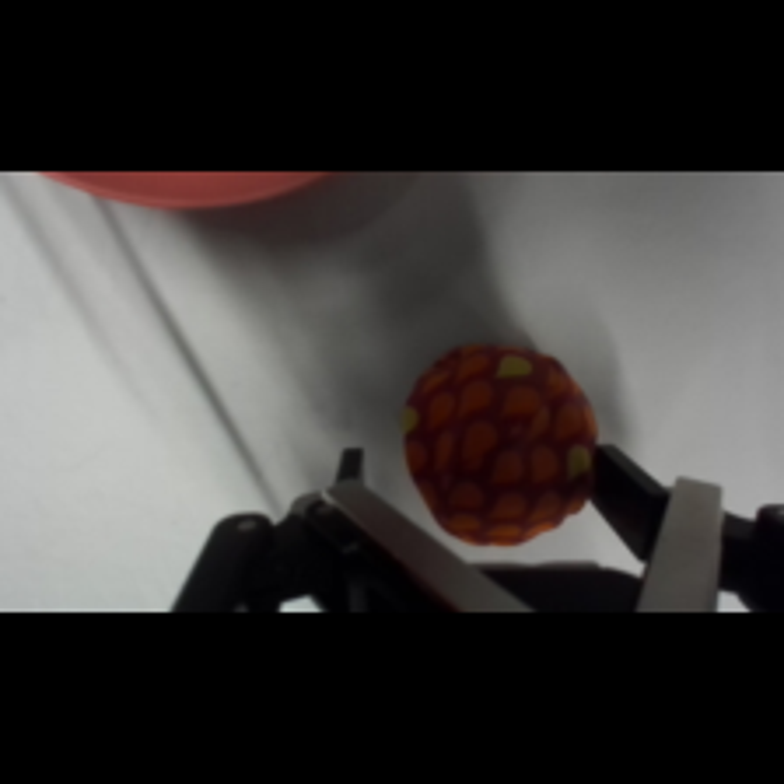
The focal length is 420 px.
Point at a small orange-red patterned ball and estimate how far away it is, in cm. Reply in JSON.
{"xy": [498, 442], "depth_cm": 13.6}
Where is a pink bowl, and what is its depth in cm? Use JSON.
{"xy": [152, 190], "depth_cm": 11.1}
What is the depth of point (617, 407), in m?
0.180
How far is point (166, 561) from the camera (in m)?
0.210
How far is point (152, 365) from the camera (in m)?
0.182
